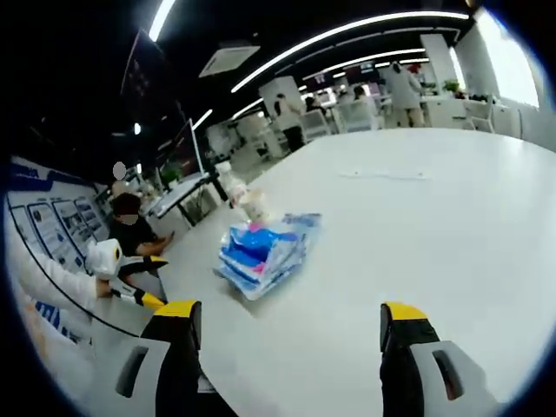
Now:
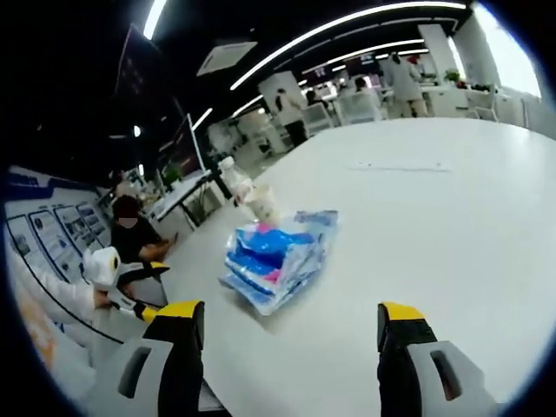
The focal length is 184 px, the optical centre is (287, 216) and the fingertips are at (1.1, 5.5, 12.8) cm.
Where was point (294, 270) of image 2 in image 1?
[278, 263]
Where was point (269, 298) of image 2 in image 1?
[255, 286]
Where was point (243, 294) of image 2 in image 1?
[234, 282]
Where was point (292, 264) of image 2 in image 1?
[276, 258]
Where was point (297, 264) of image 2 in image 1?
[281, 258]
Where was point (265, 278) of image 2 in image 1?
[253, 269]
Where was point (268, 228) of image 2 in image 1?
[258, 228]
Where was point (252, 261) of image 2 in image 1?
[242, 254]
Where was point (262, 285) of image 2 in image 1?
[250, 275]
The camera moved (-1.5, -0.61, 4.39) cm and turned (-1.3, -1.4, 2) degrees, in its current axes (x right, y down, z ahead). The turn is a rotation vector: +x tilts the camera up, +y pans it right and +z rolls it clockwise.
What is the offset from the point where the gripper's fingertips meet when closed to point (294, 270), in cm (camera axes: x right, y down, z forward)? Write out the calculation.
Same point in image 1: (278, 263)
Lens distortion: too large to triangulate
Depth ≈ 25.1 cm
Right of the camera ≈ 1.0 cm
Down from the camera ≈ 7.6 cm
Offset = (right, down, depth) - fingertips = (1.0, 7.6, 25.1) - (1.1, 5.5, 12.8) = (-0.1, 2.1, 12.3) cm
Between the fingers? no
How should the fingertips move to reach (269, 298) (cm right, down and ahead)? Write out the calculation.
Same point in image 1: (255, 286)
Lens distortion: too large to triangulate
Depth ≈ 22.6 cm
Right of the camera ≈ -2.4 cm
Down from the camera ≈ 10.8 cm
Offset = (right, down, depth) - fingertips = (-2.4, 10.8, 22.6) - (1.1, 5.5, 12.8) = (-3.5, 5.3, 9.8) cm
Between the fingers? no
